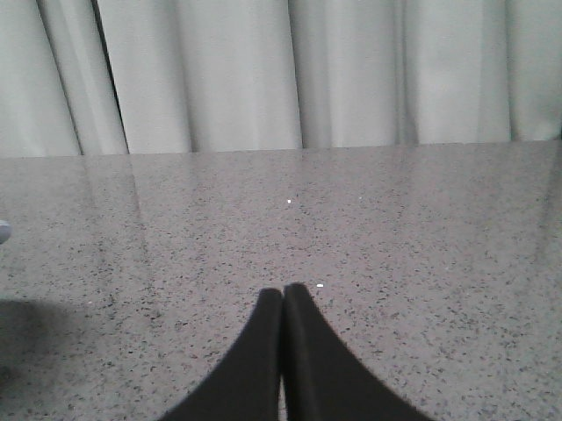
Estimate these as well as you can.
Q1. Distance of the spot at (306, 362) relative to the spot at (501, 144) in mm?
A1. 603 mm

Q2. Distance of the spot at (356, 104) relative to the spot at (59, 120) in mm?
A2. 439 mm

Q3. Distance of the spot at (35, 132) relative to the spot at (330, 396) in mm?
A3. 716 mm

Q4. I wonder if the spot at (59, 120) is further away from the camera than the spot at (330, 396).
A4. yes

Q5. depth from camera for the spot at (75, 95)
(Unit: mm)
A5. 639 mm

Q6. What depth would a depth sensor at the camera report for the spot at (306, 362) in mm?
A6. 77 mm

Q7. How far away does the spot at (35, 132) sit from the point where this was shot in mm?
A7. 655 mm

